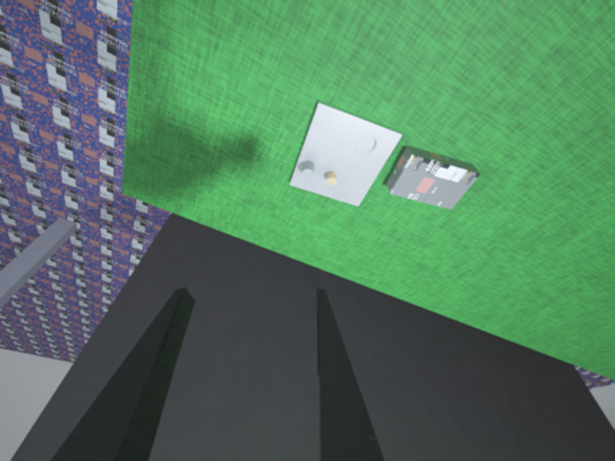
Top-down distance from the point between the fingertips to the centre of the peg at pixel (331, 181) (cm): 6.5
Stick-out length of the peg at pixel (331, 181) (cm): 1.3
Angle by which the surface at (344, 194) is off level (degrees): 0
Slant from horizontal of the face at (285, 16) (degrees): 0
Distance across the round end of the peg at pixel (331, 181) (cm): 1.0
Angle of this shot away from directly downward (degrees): 44
